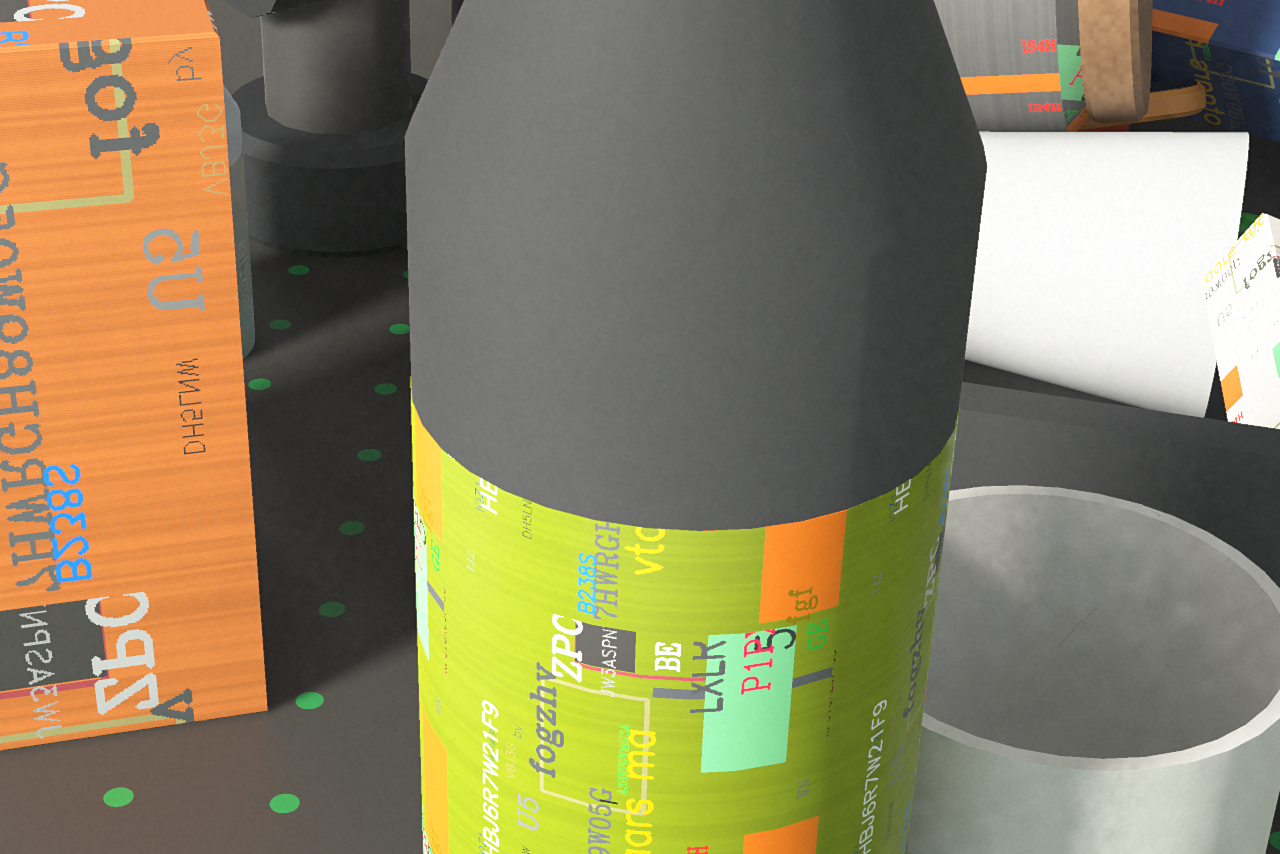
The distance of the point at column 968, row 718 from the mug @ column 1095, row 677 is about 3 cm.
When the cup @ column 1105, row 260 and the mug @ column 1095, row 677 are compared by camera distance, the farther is the cup.
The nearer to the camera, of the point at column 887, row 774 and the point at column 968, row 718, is the point at column 887, row 774.
